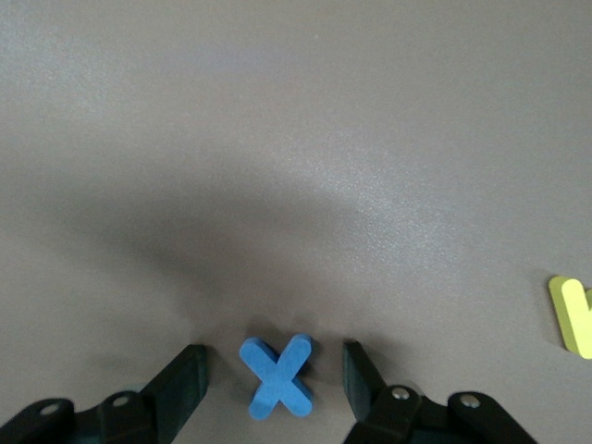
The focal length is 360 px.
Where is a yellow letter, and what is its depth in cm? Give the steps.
Position in the image: (572, 301)
Edges: (570, 278), (570, 350)
Apparent size = 350 - 278 = 72 px
Actual size ~ 3.1 cm
Depth = focal length * actual size / apparent size = 360 * 3.1 / 72 = 15.5 cm
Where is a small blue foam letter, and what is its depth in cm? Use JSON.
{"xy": [280, 384], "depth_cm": 14.3}
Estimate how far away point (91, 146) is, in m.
0.15
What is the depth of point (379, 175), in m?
0.15
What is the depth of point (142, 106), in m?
0.15
